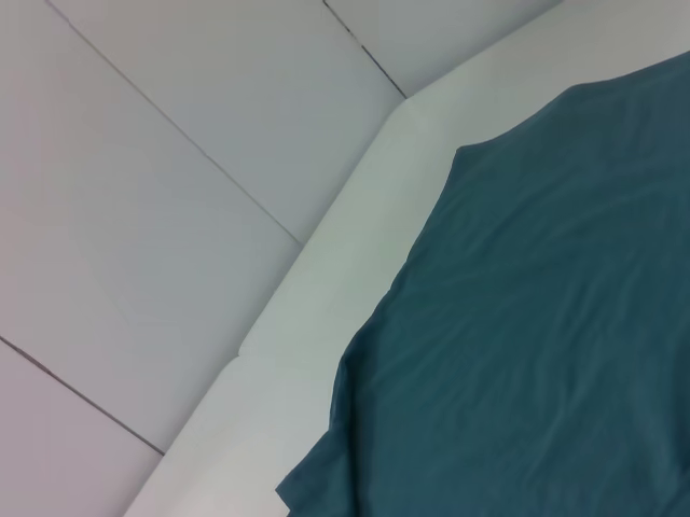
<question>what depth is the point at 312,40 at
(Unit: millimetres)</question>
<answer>1126 mm</answer>
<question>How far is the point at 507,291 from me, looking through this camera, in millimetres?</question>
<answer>541 mm</answer>
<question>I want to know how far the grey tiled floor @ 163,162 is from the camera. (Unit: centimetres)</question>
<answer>95 cm</answer>
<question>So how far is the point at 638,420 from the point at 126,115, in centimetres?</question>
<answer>80 cm</answer>
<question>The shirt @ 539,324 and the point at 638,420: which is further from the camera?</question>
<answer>the shirt @ 539,324</answer>
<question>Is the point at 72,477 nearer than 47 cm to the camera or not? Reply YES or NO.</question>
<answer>NO</answer>
